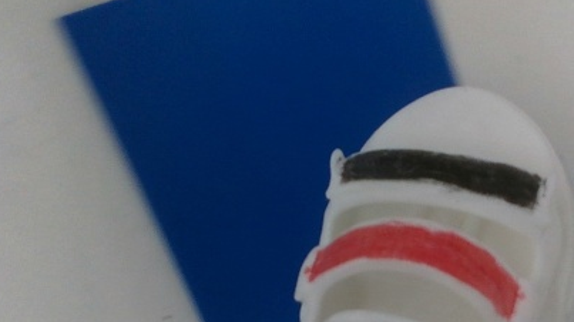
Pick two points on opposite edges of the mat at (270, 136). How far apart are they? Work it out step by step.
Actual size ~ 9.7 cm
Edge pixels: (146, 196), (444, 54)
Apparent size = sqrt((444 - 146)**2 + (196 - 54)**2) = 330 px
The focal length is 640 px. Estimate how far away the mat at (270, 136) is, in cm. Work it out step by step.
Depth = focal length * actual size / apparent size = 640 * 9.7 / 330 = 18.8 cm
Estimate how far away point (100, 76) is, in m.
0.168
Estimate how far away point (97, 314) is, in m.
0.174
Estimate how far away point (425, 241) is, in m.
0.112
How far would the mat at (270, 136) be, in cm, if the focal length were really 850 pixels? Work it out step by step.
Depth = focal length * actual size / apparent size = 850 * 9.7 / 330 = 25.0 cm
